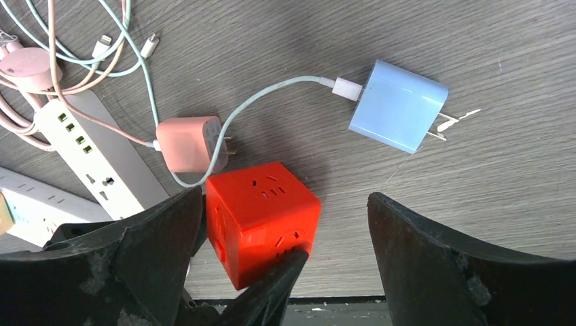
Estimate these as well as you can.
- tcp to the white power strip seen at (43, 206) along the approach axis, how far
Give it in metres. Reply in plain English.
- I'd say 0.081 m.
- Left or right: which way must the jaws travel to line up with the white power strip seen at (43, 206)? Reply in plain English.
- That's left.
